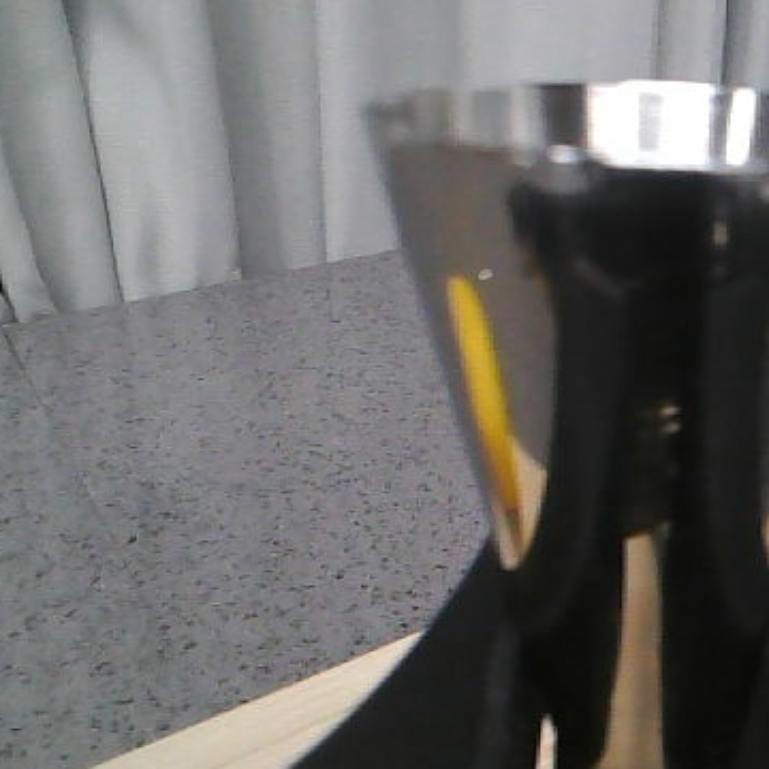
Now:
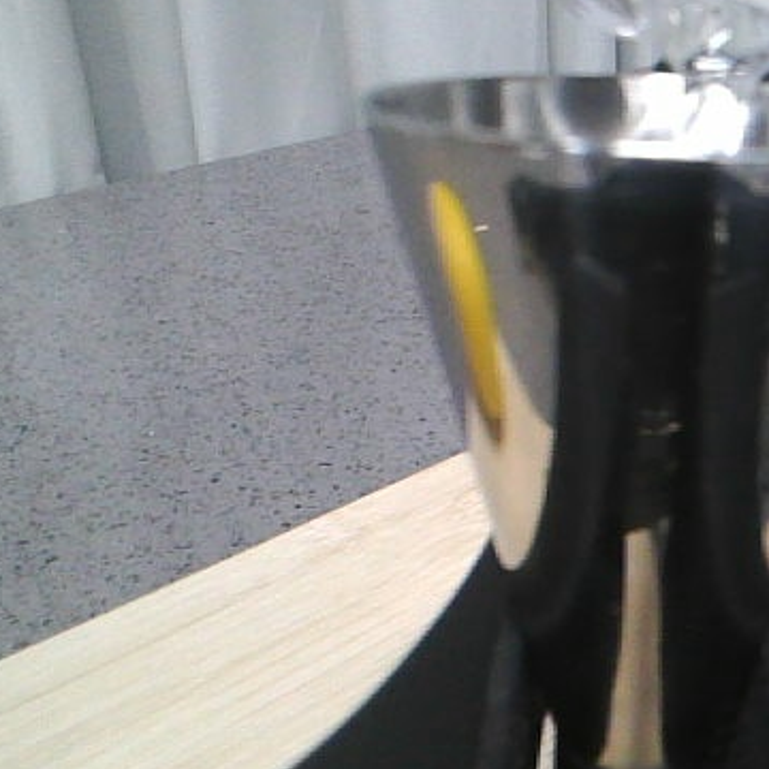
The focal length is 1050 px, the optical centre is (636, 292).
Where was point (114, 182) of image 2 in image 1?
[249, 277]
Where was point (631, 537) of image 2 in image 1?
moved
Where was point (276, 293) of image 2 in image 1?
[396, 393]
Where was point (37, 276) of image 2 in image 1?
[180, 366]
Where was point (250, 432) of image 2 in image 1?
[372, 531]
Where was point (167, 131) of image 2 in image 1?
[300, 231]
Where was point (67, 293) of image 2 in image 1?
[206, 384]
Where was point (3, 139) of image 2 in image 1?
[155, 236]
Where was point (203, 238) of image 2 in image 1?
[330, 335]
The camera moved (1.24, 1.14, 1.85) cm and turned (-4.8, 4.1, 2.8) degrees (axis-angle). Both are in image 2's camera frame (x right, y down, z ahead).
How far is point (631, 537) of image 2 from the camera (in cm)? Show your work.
In image 1: it moved, so can't triangulate
Depth ≈ 7.2 cm
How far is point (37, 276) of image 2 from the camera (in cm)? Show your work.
In image 1: (180, 366)
Lens distortion: too large to triangulate
Depth ≈ 45.4 cm
